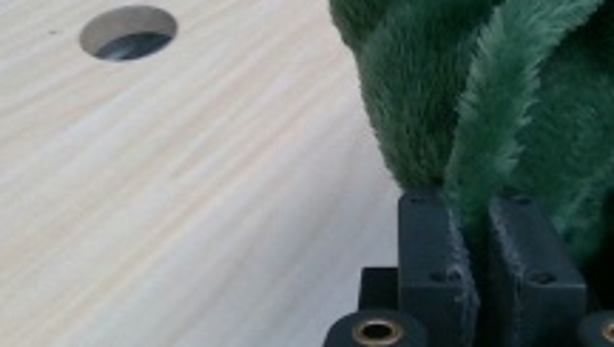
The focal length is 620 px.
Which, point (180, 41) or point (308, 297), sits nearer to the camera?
point (308, 297)

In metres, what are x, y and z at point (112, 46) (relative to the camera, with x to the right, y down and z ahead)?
(-0.104, -0.069, 0.362)

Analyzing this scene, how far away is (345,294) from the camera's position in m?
0.232

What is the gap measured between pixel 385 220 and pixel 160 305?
0.092 m

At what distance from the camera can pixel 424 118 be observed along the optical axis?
12.7cm

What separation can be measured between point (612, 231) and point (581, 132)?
0.103 ft

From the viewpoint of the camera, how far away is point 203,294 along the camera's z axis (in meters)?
0.238

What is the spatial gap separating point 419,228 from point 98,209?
0.675 feet

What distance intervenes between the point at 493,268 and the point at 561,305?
0.056 ft

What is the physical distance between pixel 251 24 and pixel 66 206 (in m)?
0.142

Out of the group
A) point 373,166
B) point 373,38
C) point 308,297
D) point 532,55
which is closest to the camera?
point 532,55

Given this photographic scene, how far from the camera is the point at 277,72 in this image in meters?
0.323

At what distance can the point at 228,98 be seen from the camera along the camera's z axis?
1.022 feet

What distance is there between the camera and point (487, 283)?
0.309ft

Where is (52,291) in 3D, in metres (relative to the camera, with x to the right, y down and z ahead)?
(-0.092, 0.044, 0.244)

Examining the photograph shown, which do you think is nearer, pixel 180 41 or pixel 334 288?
pixel 334 288

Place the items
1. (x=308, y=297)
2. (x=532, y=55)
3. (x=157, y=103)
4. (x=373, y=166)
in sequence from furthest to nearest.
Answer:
(x=157, y=103)
(x=373, y=166)
(x=308, y=297)
(x=532, y=55)

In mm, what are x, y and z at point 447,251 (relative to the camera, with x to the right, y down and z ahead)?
(20, 11, 84)

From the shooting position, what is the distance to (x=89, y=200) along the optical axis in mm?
274

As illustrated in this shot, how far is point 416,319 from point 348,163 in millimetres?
202

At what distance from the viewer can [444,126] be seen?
4.87 inches

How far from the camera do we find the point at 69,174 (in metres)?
0.284
